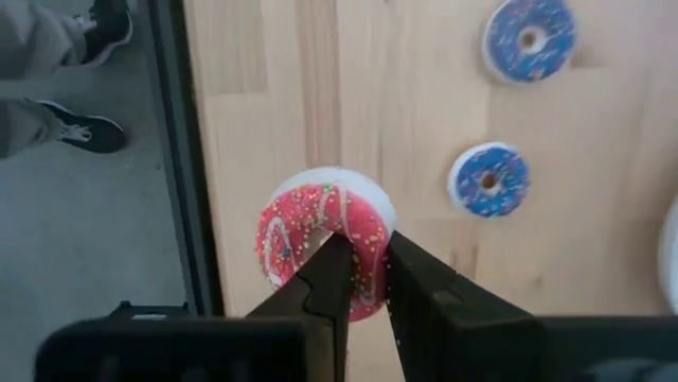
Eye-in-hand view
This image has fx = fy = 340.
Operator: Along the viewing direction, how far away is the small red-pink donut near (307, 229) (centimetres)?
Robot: That's 9.1 centimetres.
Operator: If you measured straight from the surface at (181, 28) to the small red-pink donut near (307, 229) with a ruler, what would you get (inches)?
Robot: I get 7.3 inches.
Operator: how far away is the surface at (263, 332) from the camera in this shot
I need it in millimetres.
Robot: About 34 millimetres.
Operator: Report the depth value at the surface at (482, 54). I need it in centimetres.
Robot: 20.4 centimetres or so.
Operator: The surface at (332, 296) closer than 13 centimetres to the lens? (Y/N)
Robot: Y.
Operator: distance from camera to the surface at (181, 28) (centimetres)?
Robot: It's about 21.1 centimetres away.
